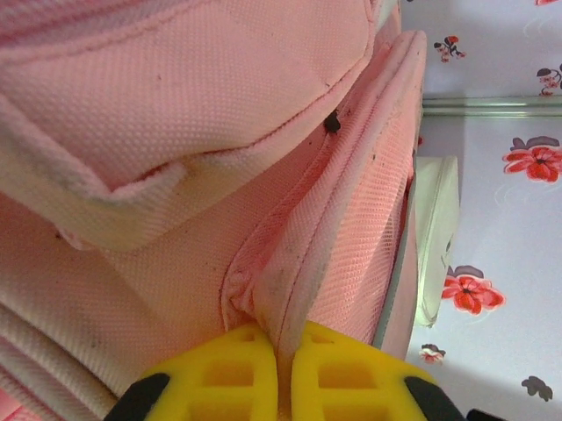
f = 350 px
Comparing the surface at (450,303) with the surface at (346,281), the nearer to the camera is the surface at (346,281).
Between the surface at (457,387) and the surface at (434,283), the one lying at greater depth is the surface at (457,387).
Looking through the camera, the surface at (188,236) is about 3.2 inches away.
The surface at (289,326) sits 2.7 inches from the camera.
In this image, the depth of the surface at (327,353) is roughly 2.8 inches.
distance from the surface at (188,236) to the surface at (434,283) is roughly 20.5 inches
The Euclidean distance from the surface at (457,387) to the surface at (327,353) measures 27.5 inches.
